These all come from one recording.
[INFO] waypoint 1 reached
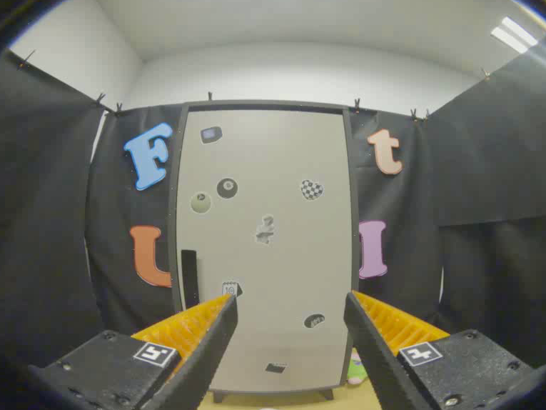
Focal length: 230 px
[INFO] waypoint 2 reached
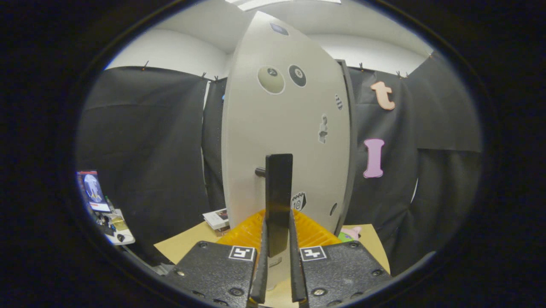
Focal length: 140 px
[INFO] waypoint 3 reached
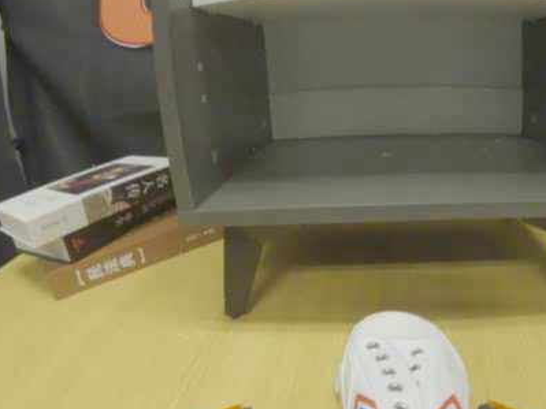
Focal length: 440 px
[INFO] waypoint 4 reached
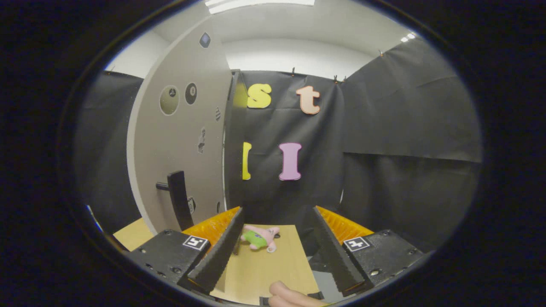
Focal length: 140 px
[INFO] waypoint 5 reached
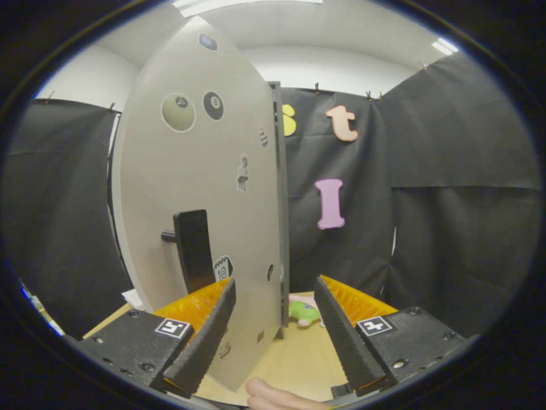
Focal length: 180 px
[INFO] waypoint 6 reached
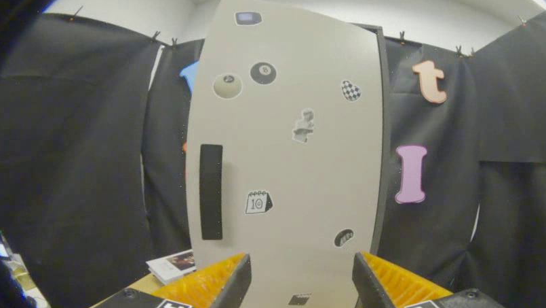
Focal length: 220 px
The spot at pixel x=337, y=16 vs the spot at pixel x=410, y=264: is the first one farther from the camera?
Yes
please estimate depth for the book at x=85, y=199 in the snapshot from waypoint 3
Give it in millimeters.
538
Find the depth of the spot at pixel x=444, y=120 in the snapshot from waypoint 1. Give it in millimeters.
816
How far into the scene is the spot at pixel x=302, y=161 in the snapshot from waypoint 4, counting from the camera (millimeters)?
1004
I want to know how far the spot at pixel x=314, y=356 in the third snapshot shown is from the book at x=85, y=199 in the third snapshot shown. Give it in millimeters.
370
